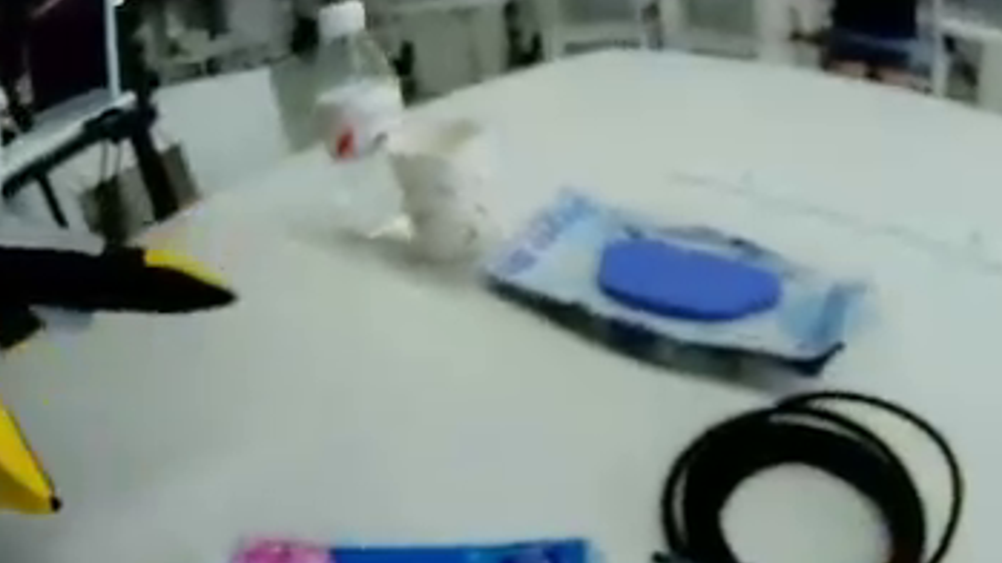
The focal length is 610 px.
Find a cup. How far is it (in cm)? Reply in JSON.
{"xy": [440, 165], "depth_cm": 34.5}
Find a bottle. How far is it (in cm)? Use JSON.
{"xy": [357, 84], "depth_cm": 37.9}
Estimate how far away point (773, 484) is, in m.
0.21
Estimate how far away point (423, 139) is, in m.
0.39
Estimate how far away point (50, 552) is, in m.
0.23
